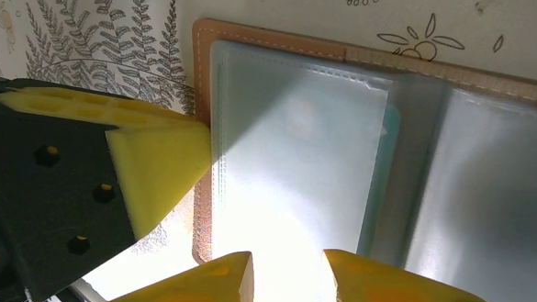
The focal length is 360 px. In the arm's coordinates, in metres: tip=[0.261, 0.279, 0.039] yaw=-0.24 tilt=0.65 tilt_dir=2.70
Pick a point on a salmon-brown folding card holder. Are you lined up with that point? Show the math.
Salmon-brown folding card holder: pixel (429, 168)
Going straight down, the gripper lands at: (329, 229)
Error right in the picture ≈ 0.026 m
Error up in the picture ≈ 0.025 m
Picture right, in the arm's axes = (cos(yaw), sin(yaw)) = (cos(-0.24), sin(-0.24)) = (0.971, -0.238)
Picture up, in the arm's axes = (-sin(yaw), cos(yaw)) = (0.238, 0.971)
Move = error right × picture right + error up × picture up = 0.026 × (0.971, -0.238) + 0.025 × (0.238, 0.971) = (0.031, 0.018) m
New position = tip + move = (0.261, 0.279) + (0.031, 0.018) = (0.292, 0.297) m
Length of the move = √(0.031² + 0.018²) = 0.036 m
Lined up (within 0.02 m)? 0.036 ≥ 0.02, so no
